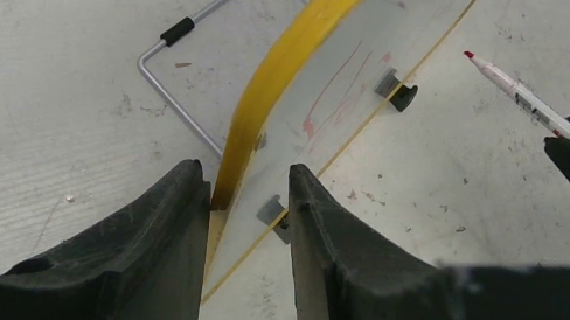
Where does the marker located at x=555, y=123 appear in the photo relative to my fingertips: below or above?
above

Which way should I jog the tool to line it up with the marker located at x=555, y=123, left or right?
right

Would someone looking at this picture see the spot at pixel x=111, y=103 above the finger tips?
yes

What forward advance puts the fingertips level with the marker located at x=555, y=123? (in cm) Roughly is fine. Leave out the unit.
10

